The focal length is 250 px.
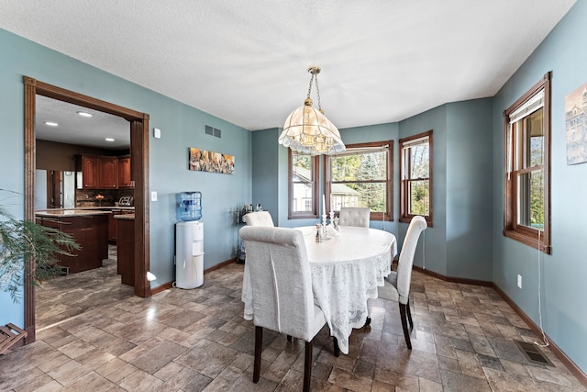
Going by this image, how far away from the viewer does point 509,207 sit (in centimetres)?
292

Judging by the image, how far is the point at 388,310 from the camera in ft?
8.83

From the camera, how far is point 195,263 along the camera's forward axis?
3.32 m

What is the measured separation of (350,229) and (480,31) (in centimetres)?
218

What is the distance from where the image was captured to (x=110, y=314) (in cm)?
259

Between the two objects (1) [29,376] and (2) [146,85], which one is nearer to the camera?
(1) [29,376]

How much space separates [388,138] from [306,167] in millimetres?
1578

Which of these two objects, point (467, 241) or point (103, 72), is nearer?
point (103, 72)

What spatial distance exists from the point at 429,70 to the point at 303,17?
1.52 metres

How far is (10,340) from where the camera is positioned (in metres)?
1.84

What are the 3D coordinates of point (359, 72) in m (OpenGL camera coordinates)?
(0.68, 1.26, -2.60)

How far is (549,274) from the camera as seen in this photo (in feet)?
6.75

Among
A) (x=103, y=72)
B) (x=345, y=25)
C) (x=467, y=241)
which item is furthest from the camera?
(x=467, y=241)

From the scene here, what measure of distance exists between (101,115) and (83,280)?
7.98 ft

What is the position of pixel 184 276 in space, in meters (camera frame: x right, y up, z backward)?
(-1.40, -1.04, -3.27)

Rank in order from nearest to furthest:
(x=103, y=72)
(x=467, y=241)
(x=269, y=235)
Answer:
(x=269, y=235) < (x=103, y=72) < (x=467, y=241)

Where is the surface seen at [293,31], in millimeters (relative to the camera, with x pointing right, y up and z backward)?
(4, 1267, -1963)

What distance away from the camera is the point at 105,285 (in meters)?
3.38

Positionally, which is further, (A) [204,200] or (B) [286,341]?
(A) [204,200]

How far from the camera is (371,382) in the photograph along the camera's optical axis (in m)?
1.65

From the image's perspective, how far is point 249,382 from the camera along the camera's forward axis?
165 centimetres

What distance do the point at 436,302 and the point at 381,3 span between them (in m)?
2.91

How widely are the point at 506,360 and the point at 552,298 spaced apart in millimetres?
641
